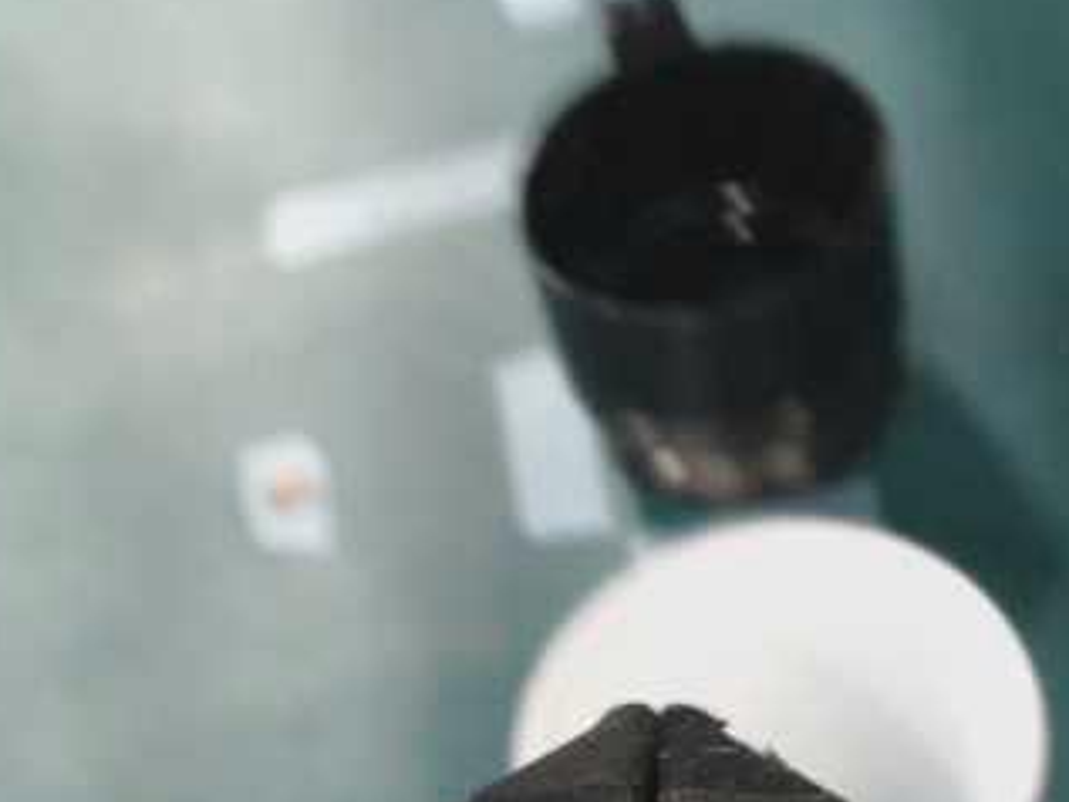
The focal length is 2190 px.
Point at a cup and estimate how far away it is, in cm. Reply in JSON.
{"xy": [703, 197], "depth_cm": 44.7}
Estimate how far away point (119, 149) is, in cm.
51.5
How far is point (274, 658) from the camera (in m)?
0.437
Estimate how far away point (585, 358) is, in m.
0.404
